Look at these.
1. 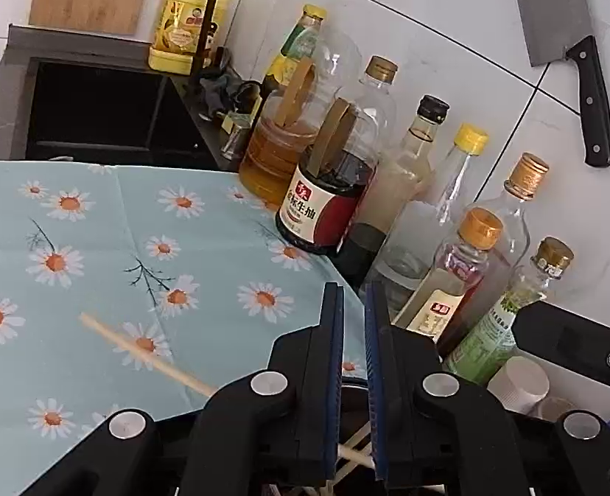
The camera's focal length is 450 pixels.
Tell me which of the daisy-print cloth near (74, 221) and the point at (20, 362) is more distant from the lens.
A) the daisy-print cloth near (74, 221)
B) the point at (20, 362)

A

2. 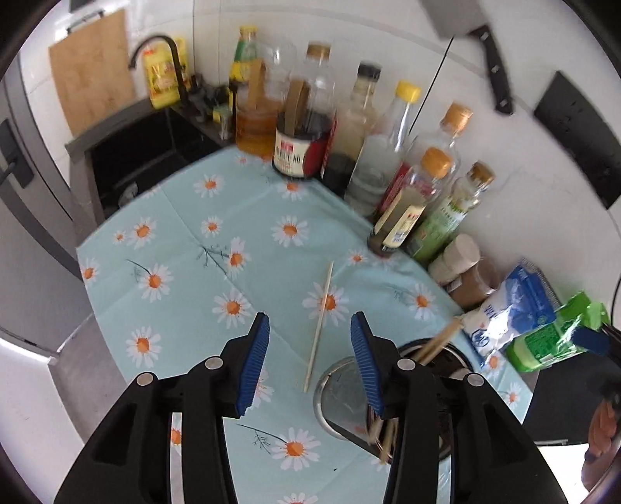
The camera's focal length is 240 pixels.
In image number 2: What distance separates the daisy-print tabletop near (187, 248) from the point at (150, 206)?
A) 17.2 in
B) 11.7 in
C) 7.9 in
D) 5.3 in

D

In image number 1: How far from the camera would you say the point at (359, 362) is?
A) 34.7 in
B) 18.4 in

B

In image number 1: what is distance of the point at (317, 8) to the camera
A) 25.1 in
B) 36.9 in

A

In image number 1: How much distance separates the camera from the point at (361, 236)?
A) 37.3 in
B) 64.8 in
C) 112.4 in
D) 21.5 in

D

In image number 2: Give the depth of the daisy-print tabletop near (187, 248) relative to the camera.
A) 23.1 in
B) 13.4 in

B

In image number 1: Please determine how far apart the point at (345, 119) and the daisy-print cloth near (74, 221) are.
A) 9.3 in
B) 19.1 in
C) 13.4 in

C

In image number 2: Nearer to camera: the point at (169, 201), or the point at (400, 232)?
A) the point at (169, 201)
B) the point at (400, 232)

B

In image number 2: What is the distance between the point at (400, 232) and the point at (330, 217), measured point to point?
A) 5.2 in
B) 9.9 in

A

